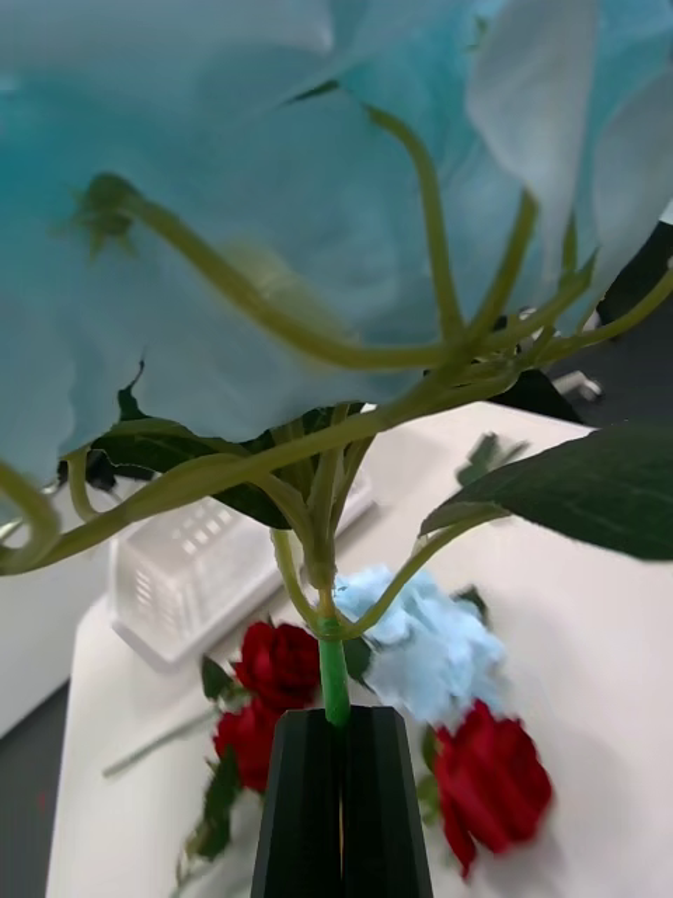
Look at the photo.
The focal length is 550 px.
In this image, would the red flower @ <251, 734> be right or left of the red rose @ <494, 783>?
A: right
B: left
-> B
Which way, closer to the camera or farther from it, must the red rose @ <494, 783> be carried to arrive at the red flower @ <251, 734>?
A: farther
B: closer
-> A
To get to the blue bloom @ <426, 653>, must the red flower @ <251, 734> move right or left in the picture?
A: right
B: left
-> A
